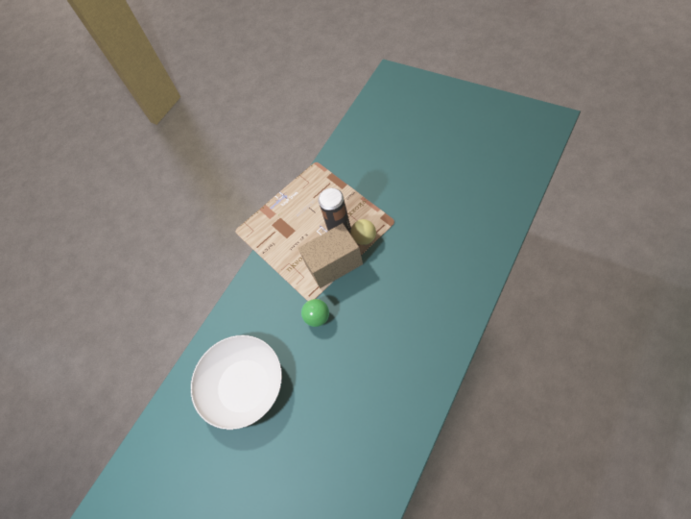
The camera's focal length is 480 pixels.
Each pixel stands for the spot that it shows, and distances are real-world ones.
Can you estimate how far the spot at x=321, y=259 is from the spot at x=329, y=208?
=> 10.5 cm
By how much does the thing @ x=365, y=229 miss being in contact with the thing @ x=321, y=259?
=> 0.8 cm
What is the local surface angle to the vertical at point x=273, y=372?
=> 47 degrees
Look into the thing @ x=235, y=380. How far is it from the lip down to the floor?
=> 4.5 cm
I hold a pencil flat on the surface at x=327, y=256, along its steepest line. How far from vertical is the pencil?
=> 90 degrees
